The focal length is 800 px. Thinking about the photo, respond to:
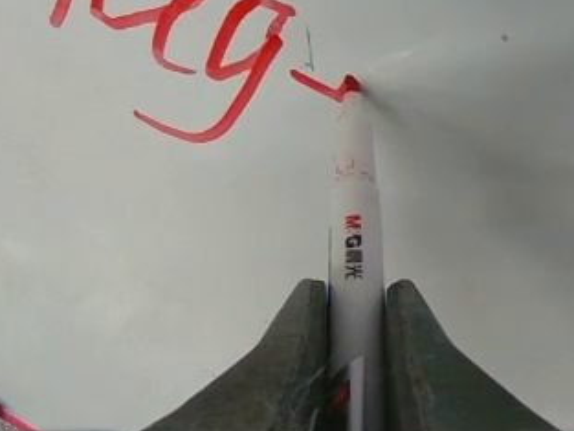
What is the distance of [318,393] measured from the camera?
0.103m

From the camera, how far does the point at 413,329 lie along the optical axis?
11.3cm

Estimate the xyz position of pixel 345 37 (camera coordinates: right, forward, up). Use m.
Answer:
(0.013, 0.173, 0.039)

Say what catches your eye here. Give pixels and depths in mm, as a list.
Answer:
- white marker [354,189]: 153 mm

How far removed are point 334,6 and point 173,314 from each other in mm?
126

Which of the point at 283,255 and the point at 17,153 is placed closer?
the point at 283,255

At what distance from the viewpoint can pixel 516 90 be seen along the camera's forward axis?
6.56 inches

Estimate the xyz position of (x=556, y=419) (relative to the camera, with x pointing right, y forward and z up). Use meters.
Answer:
(0.076, 0.220, -0.058)

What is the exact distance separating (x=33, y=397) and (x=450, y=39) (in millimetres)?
241

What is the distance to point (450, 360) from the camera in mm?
101

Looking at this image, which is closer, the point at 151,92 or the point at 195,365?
the point at 151,92

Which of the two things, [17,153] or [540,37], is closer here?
[540,37]

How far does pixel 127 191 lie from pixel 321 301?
0.116 meters

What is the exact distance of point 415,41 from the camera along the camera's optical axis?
168mm

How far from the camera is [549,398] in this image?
0.216 m

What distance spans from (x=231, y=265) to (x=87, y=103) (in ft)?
0.196

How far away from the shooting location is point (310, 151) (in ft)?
0.639

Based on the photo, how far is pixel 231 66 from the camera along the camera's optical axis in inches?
7.49
